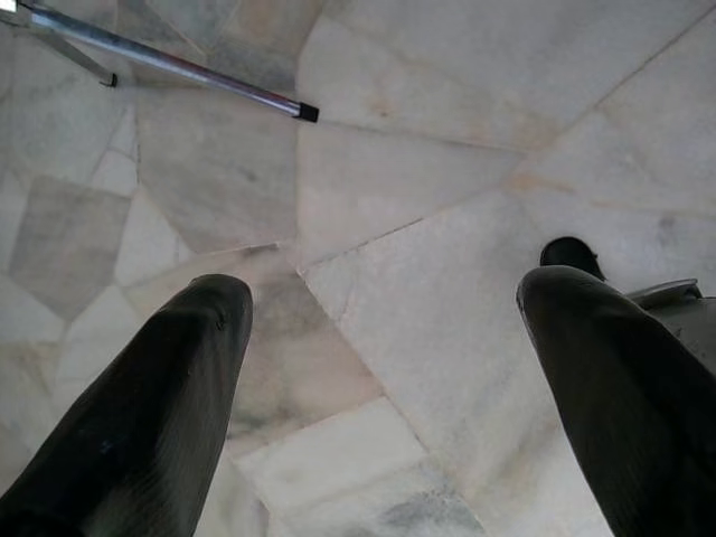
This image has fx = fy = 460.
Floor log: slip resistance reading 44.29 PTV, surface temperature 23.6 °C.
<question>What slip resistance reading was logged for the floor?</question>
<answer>The logged slip resistance reading was 44.29 PTV.</answer>
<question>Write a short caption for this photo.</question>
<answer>Open gripper above a marble floor</answer>
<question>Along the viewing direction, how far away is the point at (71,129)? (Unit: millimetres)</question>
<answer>839</answer>
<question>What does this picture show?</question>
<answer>Two dark gripper fingers reach over a pale floor of irregular marble pieces, with a metal leg with a black tip at the top left and a dark rounded object partly hidden by the right finger.</answer>
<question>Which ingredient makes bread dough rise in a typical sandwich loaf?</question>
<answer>Yeast</answer>
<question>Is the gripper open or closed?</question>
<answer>Open</answer>
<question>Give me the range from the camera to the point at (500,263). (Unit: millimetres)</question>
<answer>619</answer>
